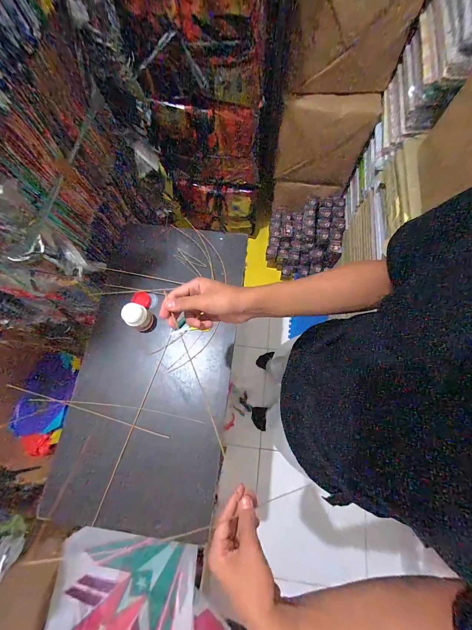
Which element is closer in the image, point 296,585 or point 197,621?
point 197,621

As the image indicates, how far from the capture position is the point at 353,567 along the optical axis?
1.15 m

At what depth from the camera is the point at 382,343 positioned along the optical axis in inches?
16.14

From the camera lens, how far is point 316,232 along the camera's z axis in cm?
133.6

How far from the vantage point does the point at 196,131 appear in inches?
40.12

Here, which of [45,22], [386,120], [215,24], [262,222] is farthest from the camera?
[262,222]

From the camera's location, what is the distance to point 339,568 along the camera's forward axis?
1148mm

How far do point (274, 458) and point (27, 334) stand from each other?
4.376 ft

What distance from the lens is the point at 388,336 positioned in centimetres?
40.5

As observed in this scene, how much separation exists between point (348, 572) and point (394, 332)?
1.35m

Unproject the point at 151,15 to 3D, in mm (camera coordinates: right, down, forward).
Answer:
(-225, -795, 682)

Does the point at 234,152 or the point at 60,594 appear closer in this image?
the point at 60,594

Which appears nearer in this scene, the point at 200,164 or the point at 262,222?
the point at 200,164

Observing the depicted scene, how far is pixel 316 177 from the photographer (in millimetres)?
1296

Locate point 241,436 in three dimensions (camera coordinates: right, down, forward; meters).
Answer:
(0.027, 0.621, 1.307)

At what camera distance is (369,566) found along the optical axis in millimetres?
1150

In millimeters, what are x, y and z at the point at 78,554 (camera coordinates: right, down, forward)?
(-475, 720, 773)

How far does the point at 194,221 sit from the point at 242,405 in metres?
1.06

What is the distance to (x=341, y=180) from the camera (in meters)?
1.31

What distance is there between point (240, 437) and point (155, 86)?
1491mm

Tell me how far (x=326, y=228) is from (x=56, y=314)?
1.30m

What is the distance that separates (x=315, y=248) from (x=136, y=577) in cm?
148.1

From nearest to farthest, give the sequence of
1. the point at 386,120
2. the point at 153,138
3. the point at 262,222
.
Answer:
the point at 386,120, the point at 153,138, the point at 262,222
